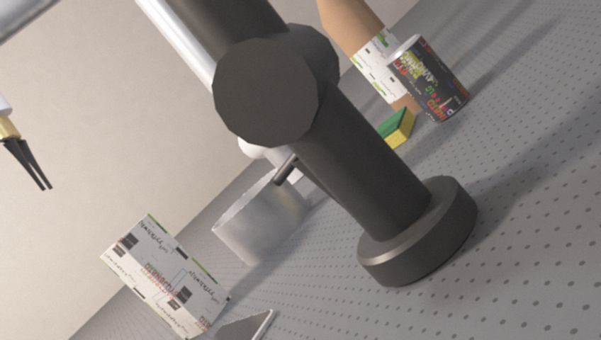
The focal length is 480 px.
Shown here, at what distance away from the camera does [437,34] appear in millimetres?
1547

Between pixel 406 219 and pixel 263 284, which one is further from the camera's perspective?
pixel 263 284

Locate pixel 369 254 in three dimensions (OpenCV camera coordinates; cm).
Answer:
(6.0, 7.3, 41.2)

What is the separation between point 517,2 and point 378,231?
2.707ft

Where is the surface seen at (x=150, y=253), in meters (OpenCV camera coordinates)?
(-0.233, 0.131, 0.740)

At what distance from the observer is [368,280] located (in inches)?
18.15

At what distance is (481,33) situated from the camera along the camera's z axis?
102.2 cm

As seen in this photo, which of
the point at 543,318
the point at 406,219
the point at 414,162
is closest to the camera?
the point at 543,318

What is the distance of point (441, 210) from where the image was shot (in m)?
0.380

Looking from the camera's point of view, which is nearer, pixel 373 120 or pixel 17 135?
pixel 17 135

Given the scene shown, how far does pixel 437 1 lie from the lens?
271.5 cm

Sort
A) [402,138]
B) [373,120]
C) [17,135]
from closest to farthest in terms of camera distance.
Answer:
[402,138], [17,135], [373,120]

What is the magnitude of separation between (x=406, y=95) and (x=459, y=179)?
411 mm

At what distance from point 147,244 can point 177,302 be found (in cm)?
10.0

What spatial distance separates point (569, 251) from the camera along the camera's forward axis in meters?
0.288

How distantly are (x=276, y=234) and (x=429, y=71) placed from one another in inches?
14.62

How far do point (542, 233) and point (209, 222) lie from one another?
1.940m

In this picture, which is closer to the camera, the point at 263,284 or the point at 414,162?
the point at 414,162

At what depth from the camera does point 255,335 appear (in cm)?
54.5

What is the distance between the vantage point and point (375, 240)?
424 millimetres

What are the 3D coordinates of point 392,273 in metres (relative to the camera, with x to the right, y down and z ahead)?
(0.076, 0.085, 0.392)

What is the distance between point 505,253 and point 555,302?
0.071 metres

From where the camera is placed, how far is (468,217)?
388 millimetres
